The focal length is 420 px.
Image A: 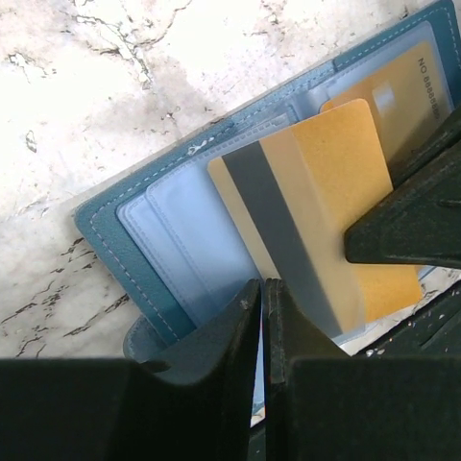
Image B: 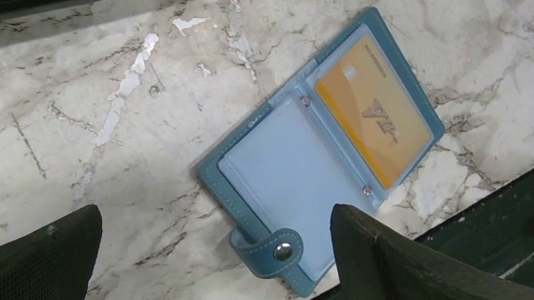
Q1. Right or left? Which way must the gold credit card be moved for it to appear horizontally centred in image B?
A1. left

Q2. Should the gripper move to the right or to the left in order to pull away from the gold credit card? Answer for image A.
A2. left

